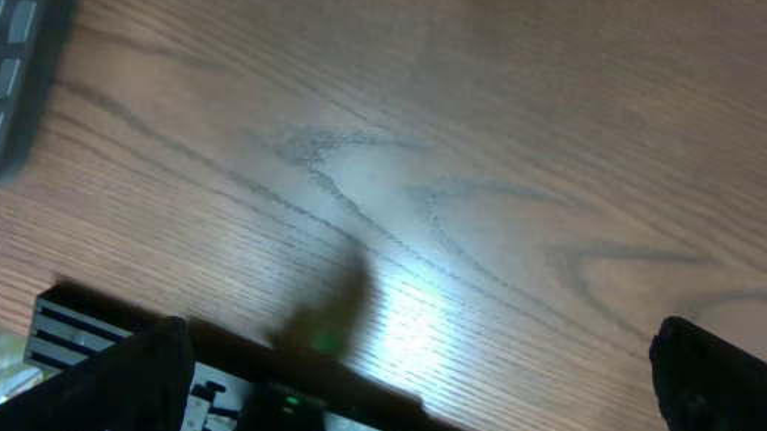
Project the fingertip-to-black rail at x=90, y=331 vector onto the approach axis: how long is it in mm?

about 196 millimetres

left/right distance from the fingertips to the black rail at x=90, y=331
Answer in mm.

left by 244 millimetres

